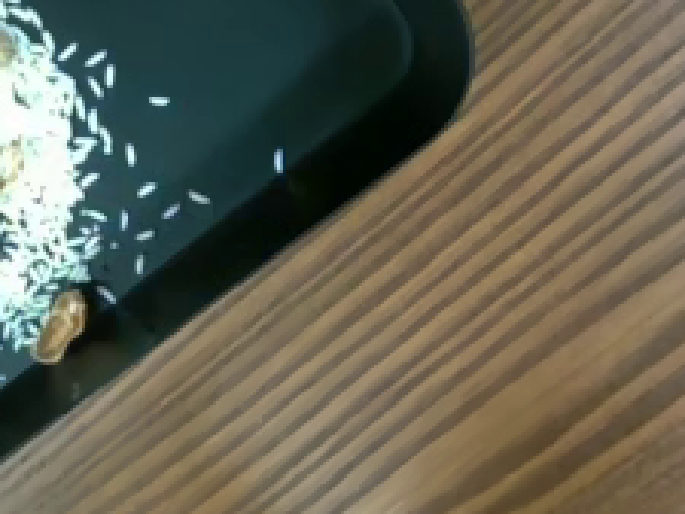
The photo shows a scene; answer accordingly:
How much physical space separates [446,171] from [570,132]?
3.5 centimetres

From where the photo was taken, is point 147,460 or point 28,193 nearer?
point 28,193

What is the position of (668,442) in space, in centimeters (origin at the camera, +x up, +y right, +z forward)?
(-5.7, 9.7, 32.3)

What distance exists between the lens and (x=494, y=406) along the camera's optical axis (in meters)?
0.316

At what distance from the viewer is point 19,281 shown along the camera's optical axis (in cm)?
29.2

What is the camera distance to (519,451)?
0.321 m

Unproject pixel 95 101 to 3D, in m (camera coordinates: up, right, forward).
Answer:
(0.045, -0.071, 0.278)

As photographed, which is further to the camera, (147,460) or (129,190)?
(147,460)

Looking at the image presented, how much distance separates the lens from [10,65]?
27.1 centimetres

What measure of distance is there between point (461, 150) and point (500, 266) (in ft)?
0.121

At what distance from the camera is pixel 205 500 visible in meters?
0.322

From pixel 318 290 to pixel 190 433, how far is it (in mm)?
64

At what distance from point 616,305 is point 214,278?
11.9 cm

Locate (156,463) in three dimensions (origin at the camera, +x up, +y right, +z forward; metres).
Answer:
(-0.068, -0.061, 0.317)

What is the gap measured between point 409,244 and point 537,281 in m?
0.039

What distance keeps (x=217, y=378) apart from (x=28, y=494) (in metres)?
0.078

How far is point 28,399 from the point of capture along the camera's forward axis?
0.970ft

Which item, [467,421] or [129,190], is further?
[467,421]

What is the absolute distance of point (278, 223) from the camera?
280 mm

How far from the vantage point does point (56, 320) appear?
0.968 feet

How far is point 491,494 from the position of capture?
12.82 inches
